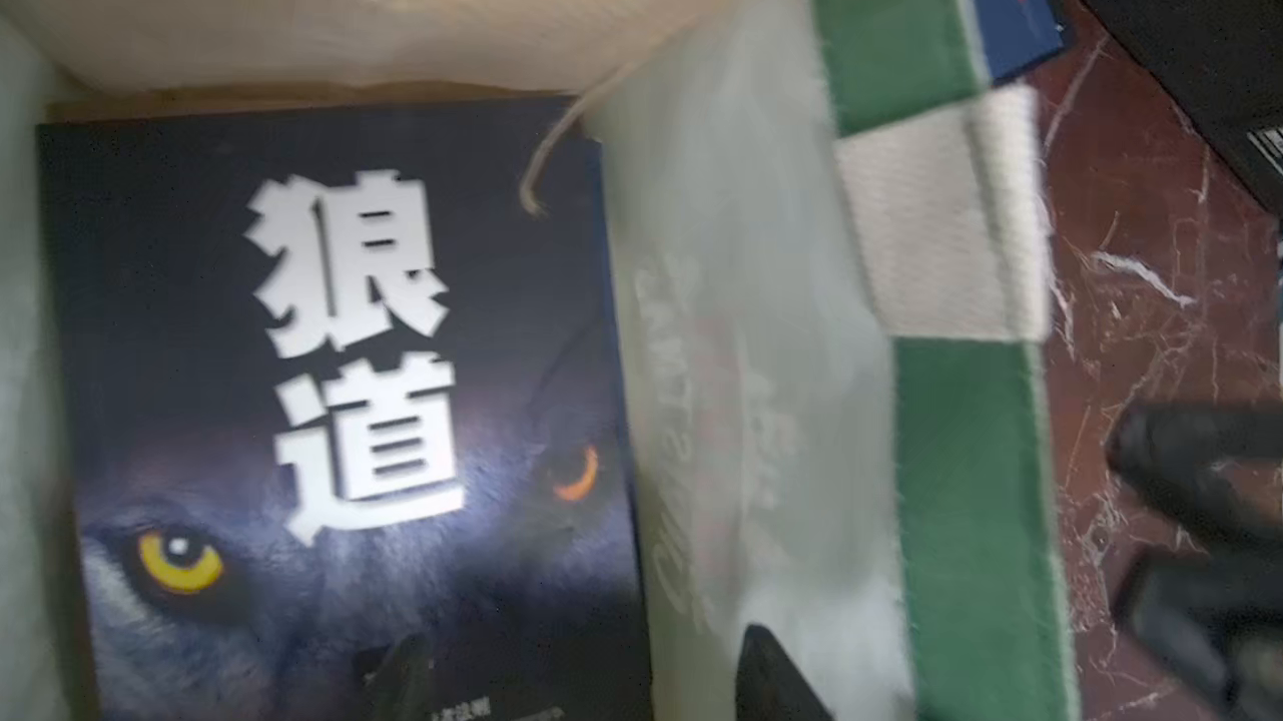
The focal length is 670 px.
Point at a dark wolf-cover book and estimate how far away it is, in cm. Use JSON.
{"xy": [341, 341], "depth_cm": 18.8}
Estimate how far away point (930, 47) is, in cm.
11.8
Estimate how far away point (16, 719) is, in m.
0.147
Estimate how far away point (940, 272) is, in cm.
12.8
